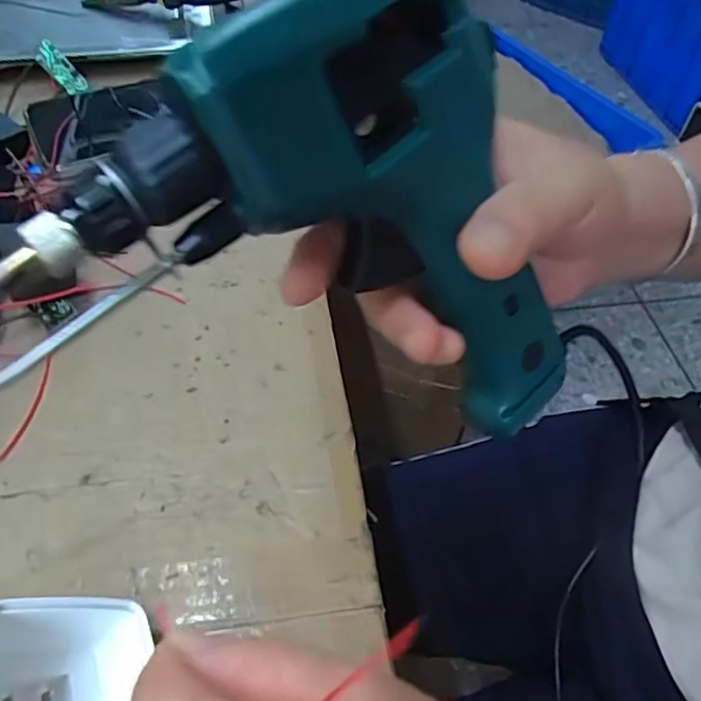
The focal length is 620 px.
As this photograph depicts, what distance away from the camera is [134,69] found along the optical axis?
0.461 meters

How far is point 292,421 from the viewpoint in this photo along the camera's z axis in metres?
0.273

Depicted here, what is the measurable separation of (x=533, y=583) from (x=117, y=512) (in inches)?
12.25

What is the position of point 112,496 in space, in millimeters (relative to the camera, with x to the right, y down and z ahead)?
(-96, 59, 248)

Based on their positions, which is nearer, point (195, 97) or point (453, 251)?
point (195, 97)

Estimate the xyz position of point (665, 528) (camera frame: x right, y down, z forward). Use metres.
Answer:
(0.165, 0.093, 0.329)

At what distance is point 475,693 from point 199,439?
0.298 meters

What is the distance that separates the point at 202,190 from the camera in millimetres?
147

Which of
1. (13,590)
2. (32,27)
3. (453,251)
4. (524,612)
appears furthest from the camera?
(32,27)

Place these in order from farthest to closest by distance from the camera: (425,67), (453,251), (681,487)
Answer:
(681,487)
(453,251)
(425,67)

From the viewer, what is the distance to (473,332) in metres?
0.218

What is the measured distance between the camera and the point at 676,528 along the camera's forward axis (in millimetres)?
324

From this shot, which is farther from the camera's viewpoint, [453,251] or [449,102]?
[453,251]

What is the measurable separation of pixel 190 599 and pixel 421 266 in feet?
0.471

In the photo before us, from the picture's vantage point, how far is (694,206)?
0.271m

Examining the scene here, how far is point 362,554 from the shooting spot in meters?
0.237

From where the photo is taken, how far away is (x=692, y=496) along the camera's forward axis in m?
0.330

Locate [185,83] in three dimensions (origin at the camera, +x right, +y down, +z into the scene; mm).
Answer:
(-36, -58, 134)

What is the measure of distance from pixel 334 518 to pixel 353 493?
14 mm

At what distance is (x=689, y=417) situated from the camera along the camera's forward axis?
38.2cm

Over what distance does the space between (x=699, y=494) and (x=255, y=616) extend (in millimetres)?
242

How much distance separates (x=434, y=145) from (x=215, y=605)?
0.172 metres

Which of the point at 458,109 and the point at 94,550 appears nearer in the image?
the point at 458,109
